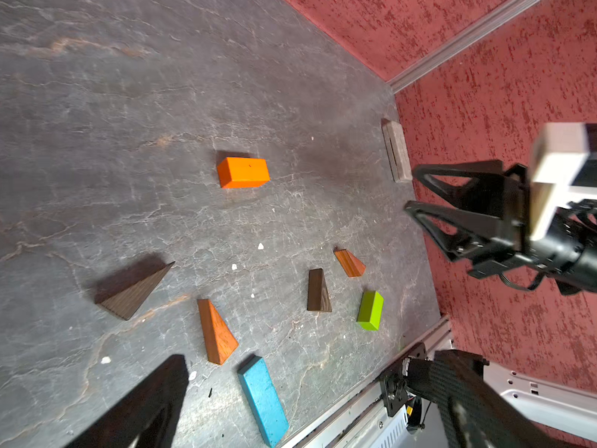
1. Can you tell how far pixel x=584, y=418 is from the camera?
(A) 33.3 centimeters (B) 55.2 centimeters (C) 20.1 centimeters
(A) 33.3 centimeters
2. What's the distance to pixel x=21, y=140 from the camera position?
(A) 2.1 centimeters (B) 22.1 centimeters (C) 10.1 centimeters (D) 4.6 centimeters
(B) 22.1 centimeters
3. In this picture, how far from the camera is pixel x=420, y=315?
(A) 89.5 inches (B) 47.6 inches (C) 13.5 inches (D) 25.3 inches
(D) 25.3 inches
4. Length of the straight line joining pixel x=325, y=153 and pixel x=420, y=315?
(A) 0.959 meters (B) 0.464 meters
(B) 0.464 meters
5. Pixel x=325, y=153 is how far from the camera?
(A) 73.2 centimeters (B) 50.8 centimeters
(B) 50.8 centimeters
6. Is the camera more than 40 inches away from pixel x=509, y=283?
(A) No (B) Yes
(A) No
